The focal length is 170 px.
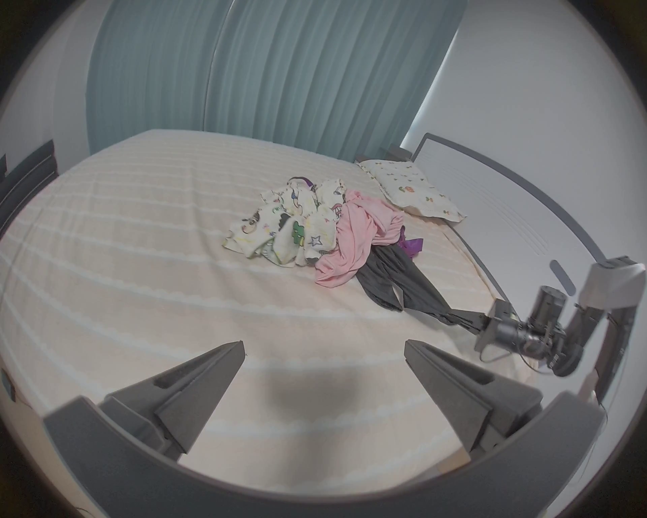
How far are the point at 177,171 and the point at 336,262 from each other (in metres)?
0.587

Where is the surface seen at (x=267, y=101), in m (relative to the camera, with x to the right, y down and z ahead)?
(-0.429, -1.219, 1.029)

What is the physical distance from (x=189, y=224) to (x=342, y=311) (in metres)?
0.343

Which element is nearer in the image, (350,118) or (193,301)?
(193,301)

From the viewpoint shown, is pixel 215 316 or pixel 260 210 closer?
pixel 215 316

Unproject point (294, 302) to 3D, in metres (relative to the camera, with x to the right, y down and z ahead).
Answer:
(-0.046, 0.068, 0.268)

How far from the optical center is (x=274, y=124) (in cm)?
117.5

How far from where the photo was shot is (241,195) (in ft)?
1.409

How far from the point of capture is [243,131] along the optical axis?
1168mm

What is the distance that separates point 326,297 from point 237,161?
2.135 ft

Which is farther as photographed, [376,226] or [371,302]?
[376,226]

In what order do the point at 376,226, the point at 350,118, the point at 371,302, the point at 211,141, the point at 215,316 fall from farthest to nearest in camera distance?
the point at 350,118 → the point at 211,141 → the point at 376,226 → the point at 371,302 → the point at 215,316

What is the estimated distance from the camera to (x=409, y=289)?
0.335 m

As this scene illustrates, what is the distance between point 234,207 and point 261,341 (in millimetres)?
320

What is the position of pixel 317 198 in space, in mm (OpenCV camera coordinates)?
(-14, -143, 402)

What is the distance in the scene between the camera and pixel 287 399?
170 millimetres

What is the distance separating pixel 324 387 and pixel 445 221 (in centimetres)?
102.2

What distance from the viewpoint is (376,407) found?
0.186 meters

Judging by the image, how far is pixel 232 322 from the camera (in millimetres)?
213

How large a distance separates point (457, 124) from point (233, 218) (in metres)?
1.389

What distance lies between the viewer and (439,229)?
0.775 metres

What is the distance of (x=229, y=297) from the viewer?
236mm

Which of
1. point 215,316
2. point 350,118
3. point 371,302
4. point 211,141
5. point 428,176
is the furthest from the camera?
point 350,118
